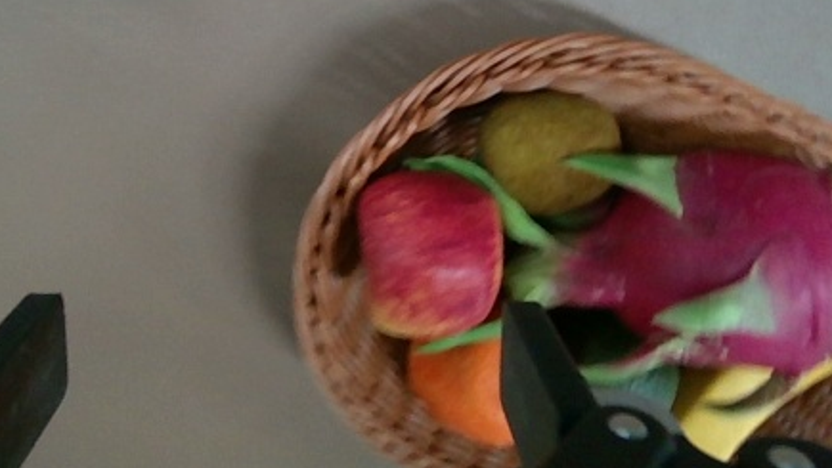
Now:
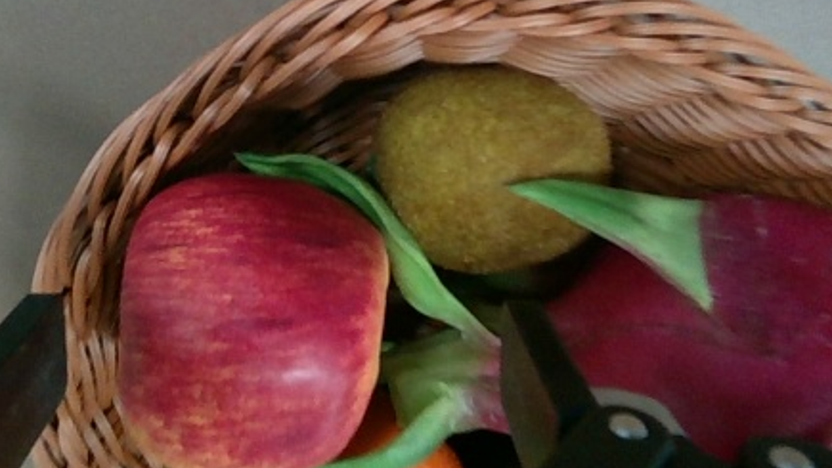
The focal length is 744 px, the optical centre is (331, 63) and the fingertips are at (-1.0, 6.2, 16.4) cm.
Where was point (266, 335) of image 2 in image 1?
[446, 252]
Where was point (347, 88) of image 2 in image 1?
[457, 112]
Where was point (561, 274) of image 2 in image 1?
[598, 208]
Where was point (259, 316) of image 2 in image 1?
[442, 242]
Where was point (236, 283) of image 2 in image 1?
[427, 227]
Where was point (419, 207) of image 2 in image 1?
[511, 178]
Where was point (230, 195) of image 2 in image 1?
[412, 183]
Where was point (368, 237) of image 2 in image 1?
[488, 197]
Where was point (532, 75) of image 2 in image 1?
[568, 94]
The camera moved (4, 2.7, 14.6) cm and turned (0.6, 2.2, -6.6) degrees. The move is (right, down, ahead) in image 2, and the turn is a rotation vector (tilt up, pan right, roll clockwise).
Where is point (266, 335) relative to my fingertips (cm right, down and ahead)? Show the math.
Match in image 1: (446, 252)
Lens distortion: small
Corrected for the turn = (446, 252) rotated by (-0.6, -2.2, 6.6) degrees = (394, 270)
Disparity in x = 394 - 266 = 128 px
Pixels from centre = 394 - 331 = 63 px
Depth = (focal length · move right - pixels from centre · move ahead) / disparity = (744 · 4 - 63 · 14.6) / 128 = (2976 - 919.8) / 128 = 2056.2 / 128 = 16.1 cm
Right of the camera = (x - centre x) · depth / focal length = (266 - 331) · 16.1 / 744 = -1.4 cm
Down from the camera = (y - centre y) · depth / focal length = (335 - 63) · 16.1 / 744 = 5.9 cm
Offset = (right, down, depth) - fingertips = (-1.4, 5.9, 16.1) - (-1.0, 6.2, 16.4) = (-0.4, -0.3, -0.3) cm
If I closed now, would that point be between the fingertips? yes
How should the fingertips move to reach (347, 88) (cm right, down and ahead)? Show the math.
Match in image 1: (457, 112)
Lens distortion: small
Corrected for the turn = (457, 112) rotated by (-0.6, -2.2, 6.6) degrees = (421, 132)
Disparity in x = 421 - 347 = 74 px
Pixels from centre = 421 - 331 = 90 px
Depth = (focal length · move right - pixels from centre · move ahead) / disparity = (744 · 4 - 90 · 14.6) / 74 = (2976 - 1314) / 74 = 1662 / 74 = 22.5 cm
Right of the camera = (x - centre x) · depth / focal length = (347 - 331) · 22.5 / 744 = 0.5 cm
Down from the camera = (y - centre y) · depth / focal length = (88 - 63) · 22.5 / 744 = 0.8 cm
Offset = (right, down, depth) - fingertips = (0.5, 0.8, 22.5) - (-1.0, 6.2, 16.4) = (1.5, -5.4, 6.1) cm
If I closed now, would that point be between the fingertips? no
